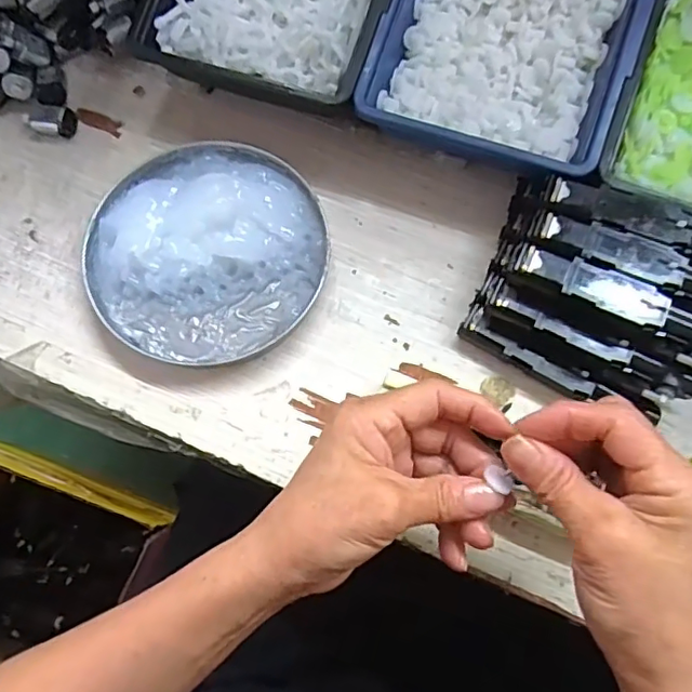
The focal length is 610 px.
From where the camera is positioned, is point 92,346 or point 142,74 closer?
point 92,346

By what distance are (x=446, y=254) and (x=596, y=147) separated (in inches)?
4.11

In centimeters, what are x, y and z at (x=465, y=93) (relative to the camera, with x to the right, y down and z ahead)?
(7.4, -15.7, 38.1)

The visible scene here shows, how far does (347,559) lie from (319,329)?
0.164m

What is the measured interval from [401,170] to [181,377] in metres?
0.197

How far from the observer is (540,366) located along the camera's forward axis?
0.350 metres

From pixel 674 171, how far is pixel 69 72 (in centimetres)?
40.2

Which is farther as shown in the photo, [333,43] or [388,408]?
[333,43]

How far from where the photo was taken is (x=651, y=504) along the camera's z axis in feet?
0.736

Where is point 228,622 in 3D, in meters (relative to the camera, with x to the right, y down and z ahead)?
(-0.049, 0.116, 0.258)

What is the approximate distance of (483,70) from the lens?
389 mm

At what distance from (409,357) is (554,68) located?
0.662 feet

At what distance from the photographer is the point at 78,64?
0.432 metres

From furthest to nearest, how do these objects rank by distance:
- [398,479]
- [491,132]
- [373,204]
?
[373,204] → [491,132] → [398,479]

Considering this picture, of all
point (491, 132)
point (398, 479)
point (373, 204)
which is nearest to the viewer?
point (398, 479)

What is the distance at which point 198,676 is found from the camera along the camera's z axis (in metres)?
0.271

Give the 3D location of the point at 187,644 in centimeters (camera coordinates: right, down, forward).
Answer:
(-6.6, 12.5, 25.7)

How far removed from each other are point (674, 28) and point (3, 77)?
1.396 feet

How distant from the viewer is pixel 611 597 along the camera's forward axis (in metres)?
0.221

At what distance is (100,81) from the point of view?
0.432 meters

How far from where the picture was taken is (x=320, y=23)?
387 millimetres

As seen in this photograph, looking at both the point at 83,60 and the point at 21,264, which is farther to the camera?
the point at 83,60

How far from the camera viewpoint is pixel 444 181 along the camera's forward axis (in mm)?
405
